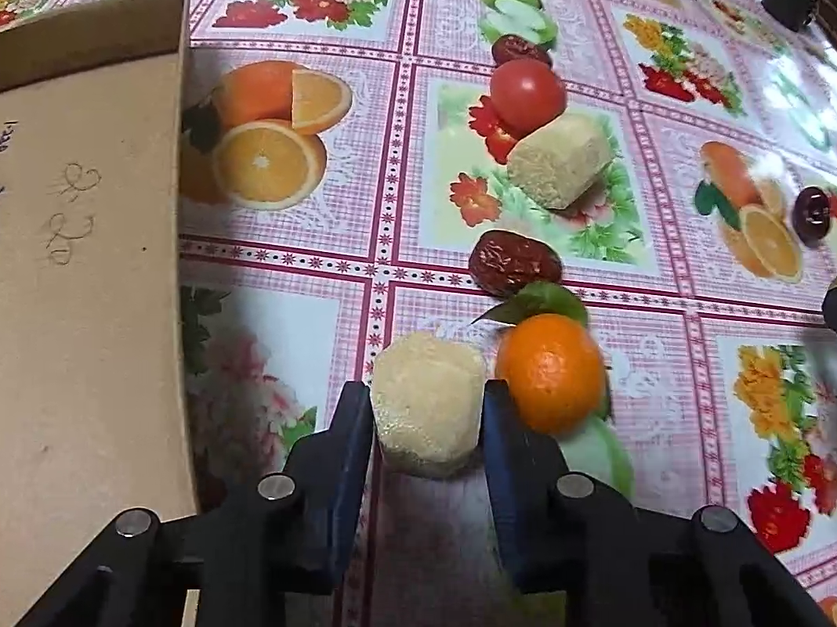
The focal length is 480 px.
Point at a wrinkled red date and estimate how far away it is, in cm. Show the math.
Position in the image: (513, 261)
Edge pixels: (471, 253), (556, 281)
Size in pixels = √((556 − 471)² + (281 − 253)²) = 89 px
True size ≈ 3.0 cm
Depth = focal length × true size / size in pixels = 480 × 3.0 / 89 = 16.2 cm
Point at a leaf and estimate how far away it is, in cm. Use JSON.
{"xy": [555, 299], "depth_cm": 14.4}
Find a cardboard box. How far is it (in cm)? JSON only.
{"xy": [16, 266], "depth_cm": 13.1}
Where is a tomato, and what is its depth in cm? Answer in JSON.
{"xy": [526, 93], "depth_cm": 18.8}
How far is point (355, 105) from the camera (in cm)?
20.1
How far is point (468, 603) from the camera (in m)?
0.113
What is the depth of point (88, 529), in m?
0.098
